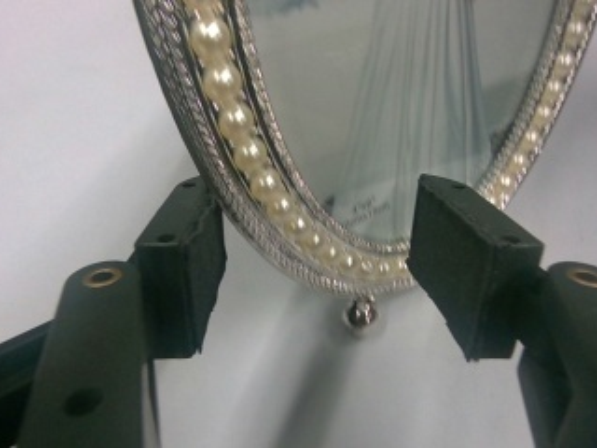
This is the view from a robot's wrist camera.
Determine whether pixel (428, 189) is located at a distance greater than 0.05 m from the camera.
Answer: yes
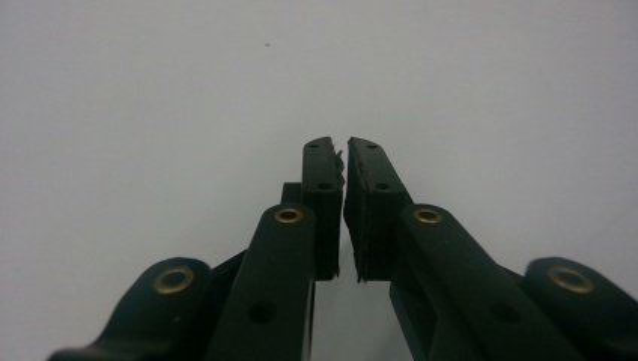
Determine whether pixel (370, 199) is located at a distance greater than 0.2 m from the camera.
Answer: no
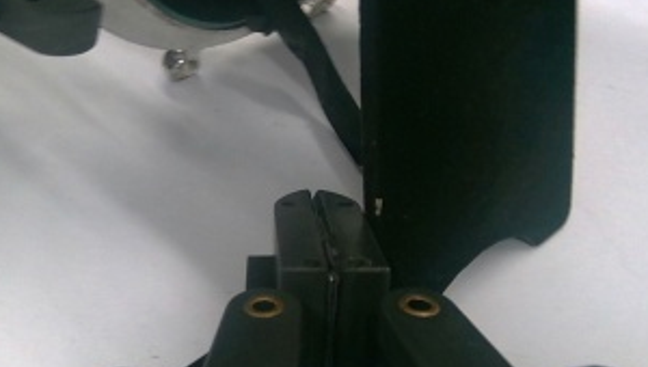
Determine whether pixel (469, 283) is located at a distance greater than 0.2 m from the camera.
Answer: no
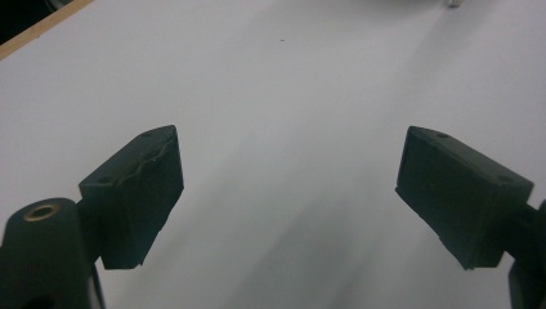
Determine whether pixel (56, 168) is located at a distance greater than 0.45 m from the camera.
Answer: no
